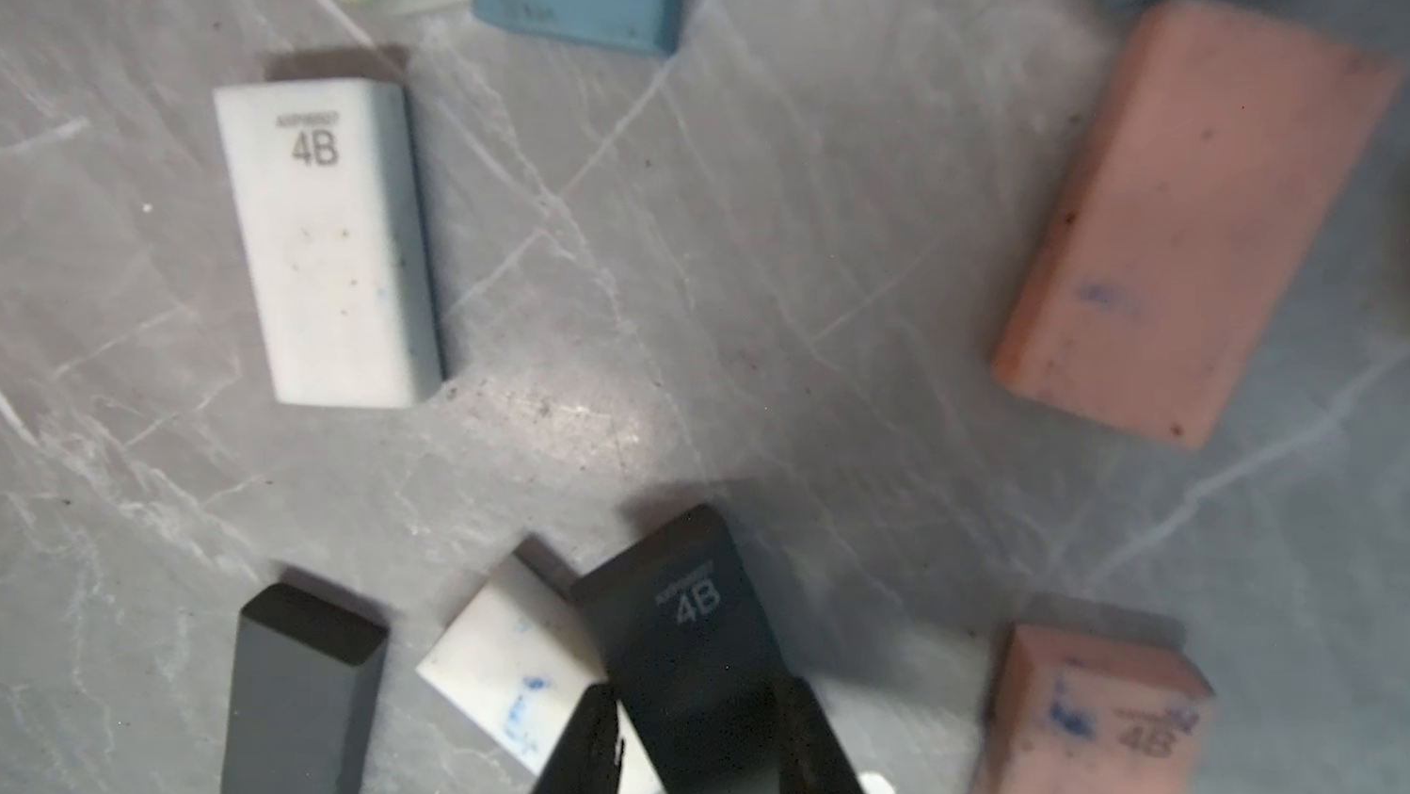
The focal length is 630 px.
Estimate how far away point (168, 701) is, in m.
0.138
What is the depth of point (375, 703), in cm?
12.5
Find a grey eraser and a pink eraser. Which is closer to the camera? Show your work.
Grey eraser: at (308, 647), depth ~ 11.3 cm
Pink eraser: at (1242, 110), depth ~ 6.8 cm
Depths: 6.8 < 11.3
Closer: pink eraser
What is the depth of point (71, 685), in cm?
14.2
